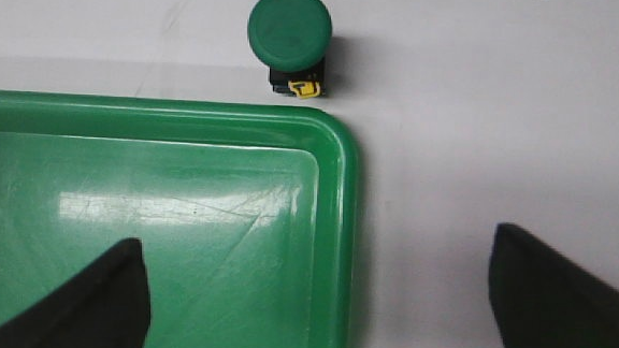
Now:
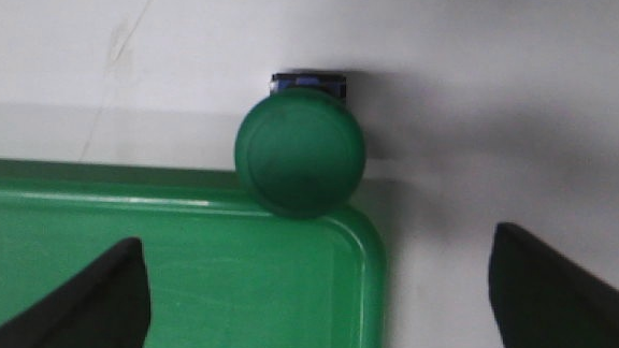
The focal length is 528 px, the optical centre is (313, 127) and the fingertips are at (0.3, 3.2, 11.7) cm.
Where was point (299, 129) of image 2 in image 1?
[289, 7]
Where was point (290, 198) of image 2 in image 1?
[283, 51]
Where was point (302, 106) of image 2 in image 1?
out of view
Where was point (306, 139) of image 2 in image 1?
[294, 13]
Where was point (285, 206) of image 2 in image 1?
[279, 57]
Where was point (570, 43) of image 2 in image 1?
[487, 17]
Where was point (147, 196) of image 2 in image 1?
[180, 108]
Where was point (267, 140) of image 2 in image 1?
[268, 13]
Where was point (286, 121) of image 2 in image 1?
[281, 2]
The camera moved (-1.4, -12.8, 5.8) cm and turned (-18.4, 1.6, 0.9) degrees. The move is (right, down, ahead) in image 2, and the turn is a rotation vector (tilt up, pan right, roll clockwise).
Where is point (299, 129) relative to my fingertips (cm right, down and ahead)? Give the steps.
In image 1: (289, 7)
Lens distortion: small
With the camera's turn undone = (289, 7) rotated by (18.4, -1.6, -0.9) degrees = (266, -193)
Parallax in y = -193 - 129 = -322 px
Pixels from centre = -193 - 127 = -320 px
Depth = (focal length * move down - pixels from centre * move ahead) / parallax = (528 * (-12.8) - (-320) * 5.8) / (-322) = (-6758.4 - (-1856)) / (-322) = -4902.4 / (-322) = 15.2 cm
Right of the camera = (x - centre x) * depth / focal length = (299 - 313) * 15.2 / 528 = -0.4 cm
Down from the camera = (y - centre y) * depth / focal length = (129 - 127) * 15.2 / 528 = 0.1 cm
Offset = (right, down, depth) - fingertips = (-0.4, 0.1, 15.2) - (0.3, 3.2, 11.7) = (-0.7, -3.1, 3.5) cm
Between the fingers? no
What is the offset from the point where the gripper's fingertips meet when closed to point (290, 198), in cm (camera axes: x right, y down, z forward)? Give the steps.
In image 1: (283, 51)
Lens distortion: small
With the camera's turn undone = (283, 51) rotated by (18.4, -1.6, -0.9) degrees = (261, -137)
Parallax in y = -137 - 198 = -335 px
Pixels from centre = -137 - 127 = -264 px
Depth = (focal length * move down - pixels from centre * move ahead) / parallax = (528 * (-12.8) - (-264) * 5.8) / (-335) = (-6758.4 - (-1531.2)) / (-335) = -5227.2 / (-335) = 15.6 cm
Right of the camera = (x - centre x) * depth / focal length = (290 - 313) * 15.6 / 528 = -0.7 cm
Down from the camera = (y - centre y) * depth / focal length = (198 - 127) * 15.6 / 528 = 2.1 cm
Offset = (right, down, depth) - fingertips = (-0.7, 2.1, 15.6) - (0.3, 3.2, 11.7) = (-1.0, -1.1, 3.9) cm
Between the fingers? no
